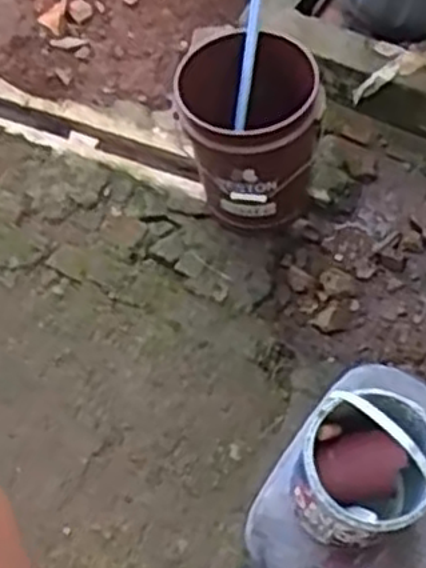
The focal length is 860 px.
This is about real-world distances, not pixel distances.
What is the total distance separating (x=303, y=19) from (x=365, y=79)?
0.261 m

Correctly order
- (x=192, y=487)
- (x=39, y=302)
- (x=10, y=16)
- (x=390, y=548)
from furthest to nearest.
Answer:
(x=10, y=16), (x=39, y=302), (x=192, y=487), (x=390, y=548)

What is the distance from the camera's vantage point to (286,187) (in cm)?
191.7

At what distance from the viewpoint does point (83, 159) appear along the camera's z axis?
2183 mm

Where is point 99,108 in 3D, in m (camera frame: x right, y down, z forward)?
(-0.291, -0.453, 2.252)

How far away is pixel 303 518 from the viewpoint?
121.6cm

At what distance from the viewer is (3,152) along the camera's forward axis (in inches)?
87.07

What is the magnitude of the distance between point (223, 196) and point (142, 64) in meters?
0.671

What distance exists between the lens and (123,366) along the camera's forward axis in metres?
1.891

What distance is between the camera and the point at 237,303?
76.76 inches

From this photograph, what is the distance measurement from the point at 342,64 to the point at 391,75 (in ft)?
0.450

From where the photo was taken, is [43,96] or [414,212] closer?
[414,212]

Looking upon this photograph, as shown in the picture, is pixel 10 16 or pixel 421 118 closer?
pixel 421 118

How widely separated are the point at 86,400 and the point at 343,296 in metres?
0.629

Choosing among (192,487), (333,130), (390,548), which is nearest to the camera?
(390,548)

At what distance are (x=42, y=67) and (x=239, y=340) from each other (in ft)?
3.412

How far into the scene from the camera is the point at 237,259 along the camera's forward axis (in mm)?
1991

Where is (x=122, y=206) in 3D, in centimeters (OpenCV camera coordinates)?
(-21.8, -18.9, 210.1)

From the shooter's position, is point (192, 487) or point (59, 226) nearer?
point (192, 487)

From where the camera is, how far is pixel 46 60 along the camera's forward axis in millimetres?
2430

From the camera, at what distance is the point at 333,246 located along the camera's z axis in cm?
202.4

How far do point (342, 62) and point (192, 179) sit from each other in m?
0.476

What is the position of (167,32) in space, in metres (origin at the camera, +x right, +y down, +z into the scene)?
(-0.125, -0.703, 2.428)
